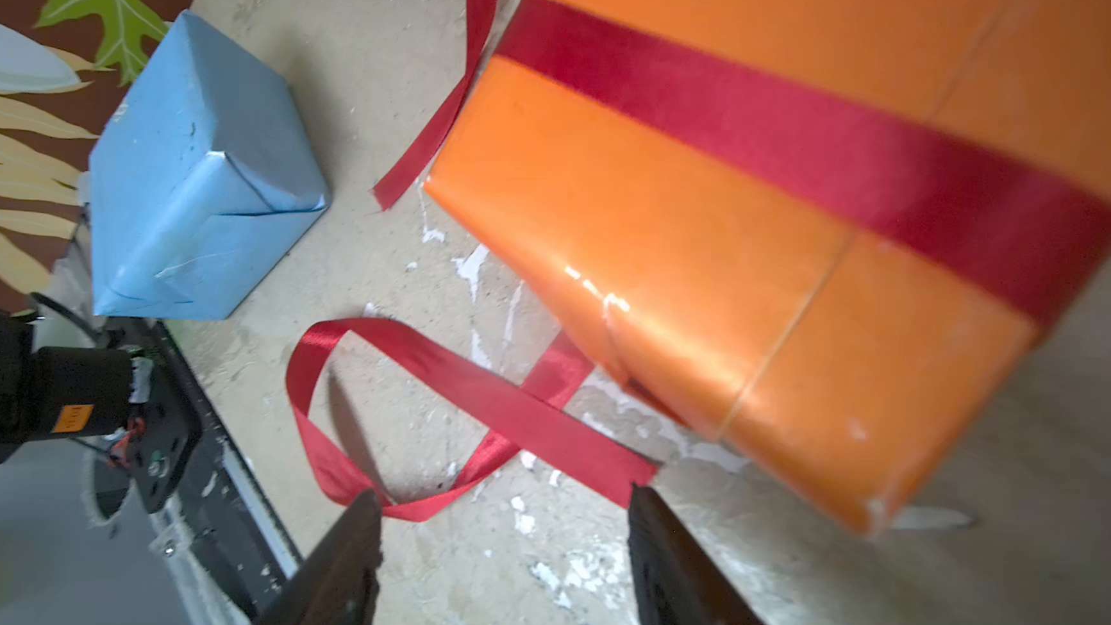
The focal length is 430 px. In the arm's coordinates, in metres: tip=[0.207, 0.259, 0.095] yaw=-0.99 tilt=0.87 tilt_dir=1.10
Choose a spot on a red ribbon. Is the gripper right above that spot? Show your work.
Red ribbon: pixel (790, 129)
Where the gripper would land: (617, 463)
Gap right in the picture ~ 0.062 m
Gap up in the picture ~ 0.071 m
Picture right, in the arm's axes = (cos(yaw), sin(yaw)) = (cos(-0.99), sin(-0.99)) = (0.549, -0.836)
Picture up, in the arm's axes = (-sin(yaw), cos(yaw)) = (0.836, 0.549)
Move = gap right * picture right + gap up * picture up = 0.062 * (0.549, -0.836) + 0.071 * (0.836, 0.549) = (0.093, -0.013) m
Target = tip + move = (0.207, 0.259) + (0.093, -0.013) = (0.300, 0.246) m
Distance to move = sqrt(0.093**2 + (-0.013)**2) = 0.094 m
Lined up (within 0.02 m)? 0.094 >= 0.02, so no
